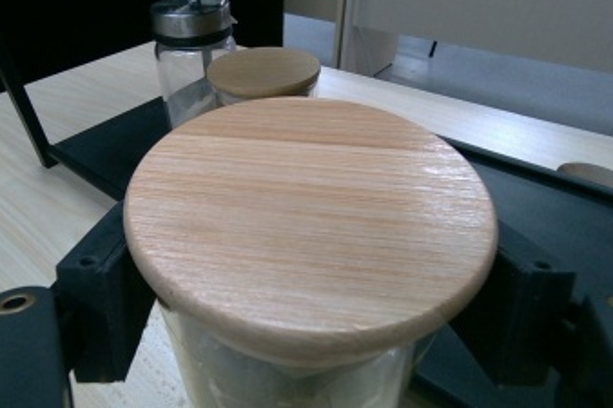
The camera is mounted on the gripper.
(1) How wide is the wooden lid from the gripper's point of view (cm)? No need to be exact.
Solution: 6
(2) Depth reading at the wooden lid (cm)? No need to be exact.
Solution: 7
